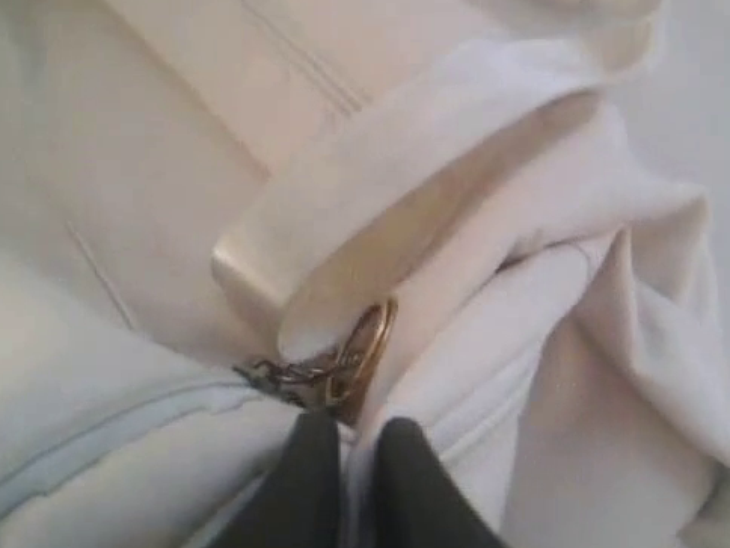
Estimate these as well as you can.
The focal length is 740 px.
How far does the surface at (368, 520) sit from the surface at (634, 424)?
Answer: about 13.0 cm
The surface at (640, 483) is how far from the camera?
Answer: about 20.2 cm
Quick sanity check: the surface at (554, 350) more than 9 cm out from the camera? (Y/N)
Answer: Y
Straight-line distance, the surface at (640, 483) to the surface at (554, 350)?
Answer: about 4.2 cm
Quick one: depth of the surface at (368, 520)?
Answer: about 9.9 cm
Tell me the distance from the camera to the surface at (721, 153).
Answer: about 24.7 cm
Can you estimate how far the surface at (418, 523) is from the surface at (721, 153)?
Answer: about 20.8 cm
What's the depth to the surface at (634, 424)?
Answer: about 20.5 cm
